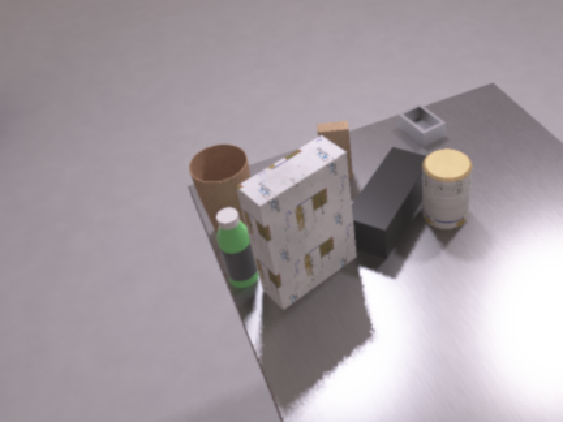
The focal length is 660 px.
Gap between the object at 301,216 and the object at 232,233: 0.8 inches
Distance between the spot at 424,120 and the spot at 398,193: 10.6 inches
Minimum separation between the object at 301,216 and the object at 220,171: 3.7 inches
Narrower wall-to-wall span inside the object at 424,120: 1.5 inches
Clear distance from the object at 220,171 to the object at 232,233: 1.7 inches
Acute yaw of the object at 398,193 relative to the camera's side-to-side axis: 58 deg
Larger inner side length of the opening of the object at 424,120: 2.5 inches
